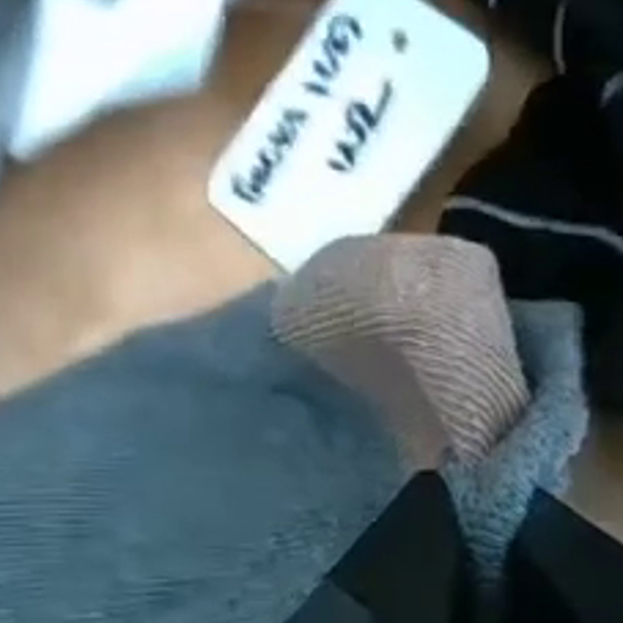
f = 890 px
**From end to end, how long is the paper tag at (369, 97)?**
5.2 centimetres or so.

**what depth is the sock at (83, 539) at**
I'd say 13.8 centimetres.

